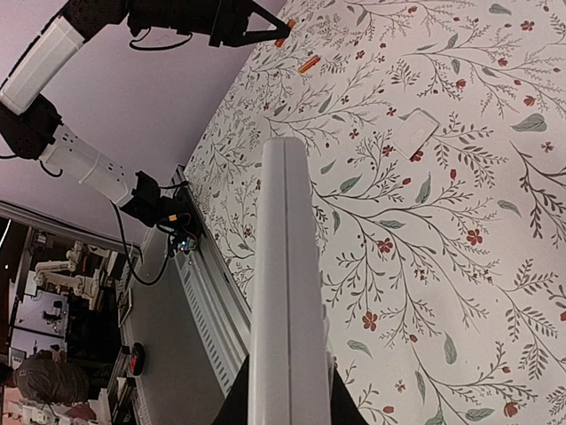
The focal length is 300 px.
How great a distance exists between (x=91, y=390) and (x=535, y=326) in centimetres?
311.4

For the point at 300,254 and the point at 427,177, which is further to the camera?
the point at 427,177

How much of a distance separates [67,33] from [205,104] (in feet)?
1.59

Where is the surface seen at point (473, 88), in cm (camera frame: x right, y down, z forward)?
(19.0, -12.4, 24.4)

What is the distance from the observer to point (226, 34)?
0.32 meters

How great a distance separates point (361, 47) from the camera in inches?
15.23

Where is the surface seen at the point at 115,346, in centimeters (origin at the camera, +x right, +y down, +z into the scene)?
(-209.0, 167.2, 313.7)

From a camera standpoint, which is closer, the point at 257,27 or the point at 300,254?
the point at 300,254

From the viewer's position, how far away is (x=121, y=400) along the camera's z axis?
67.6 centimetres

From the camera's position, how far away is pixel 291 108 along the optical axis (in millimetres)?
470

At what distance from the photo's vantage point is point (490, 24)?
23.7 cm

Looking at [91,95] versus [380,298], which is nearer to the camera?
[380,298]

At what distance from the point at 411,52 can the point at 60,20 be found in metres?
0.44

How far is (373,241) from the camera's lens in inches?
11.45

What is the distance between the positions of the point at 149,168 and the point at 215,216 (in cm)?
34.4

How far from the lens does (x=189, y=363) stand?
47.7 cm

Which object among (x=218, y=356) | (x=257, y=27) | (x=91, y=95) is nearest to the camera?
(x=218, y=356)

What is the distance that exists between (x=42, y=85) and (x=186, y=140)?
1.534 ft

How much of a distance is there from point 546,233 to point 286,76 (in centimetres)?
47.7

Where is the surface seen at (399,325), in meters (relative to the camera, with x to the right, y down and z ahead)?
(0.103, 0.100, 0.243)

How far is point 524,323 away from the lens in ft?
0.54

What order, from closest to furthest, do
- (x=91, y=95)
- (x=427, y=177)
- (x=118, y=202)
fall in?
1. (x=427, y=177)
2. (x=118, y=202)
3. (x=91, y=95)

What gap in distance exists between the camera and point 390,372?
233 millimetres
